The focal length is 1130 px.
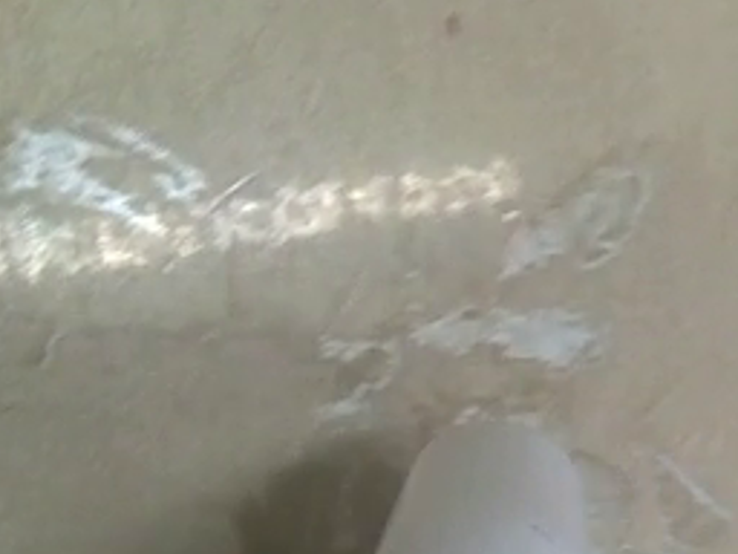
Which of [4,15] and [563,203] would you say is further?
[563,203]

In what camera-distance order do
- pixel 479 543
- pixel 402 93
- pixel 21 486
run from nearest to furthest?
pixel 479 543 < pixel 21 486 < pixel 402 93

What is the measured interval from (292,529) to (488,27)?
0.083 meters

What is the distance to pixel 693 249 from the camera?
0.630 feet

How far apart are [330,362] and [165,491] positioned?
3.0 cm

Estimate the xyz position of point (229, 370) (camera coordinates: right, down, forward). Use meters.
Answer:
(-0.019, 0.014, 0.164)

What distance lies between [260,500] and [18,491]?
32 mm

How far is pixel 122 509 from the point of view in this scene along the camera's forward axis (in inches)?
6.22

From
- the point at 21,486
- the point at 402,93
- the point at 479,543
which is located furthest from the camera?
the point at 402,93

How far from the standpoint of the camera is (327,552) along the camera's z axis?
0.548 feet

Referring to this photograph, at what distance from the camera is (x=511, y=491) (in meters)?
0.120

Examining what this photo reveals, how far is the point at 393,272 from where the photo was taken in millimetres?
173

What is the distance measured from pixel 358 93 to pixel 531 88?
2.9 centimetres

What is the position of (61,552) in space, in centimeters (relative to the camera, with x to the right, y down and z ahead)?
(-4.1, 3.7, 15.5)

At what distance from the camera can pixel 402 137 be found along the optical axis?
0.175 meters

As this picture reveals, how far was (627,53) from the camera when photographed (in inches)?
7.45

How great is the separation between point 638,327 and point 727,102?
44 millimetres

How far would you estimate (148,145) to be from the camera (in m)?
0.163

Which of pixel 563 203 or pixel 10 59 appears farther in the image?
pixel 563 203

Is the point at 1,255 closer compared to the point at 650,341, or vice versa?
the point at 1,255

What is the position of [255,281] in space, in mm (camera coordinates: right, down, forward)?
(-16, 1, 166)

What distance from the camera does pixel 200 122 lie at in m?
0.165

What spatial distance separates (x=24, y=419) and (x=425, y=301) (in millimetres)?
59
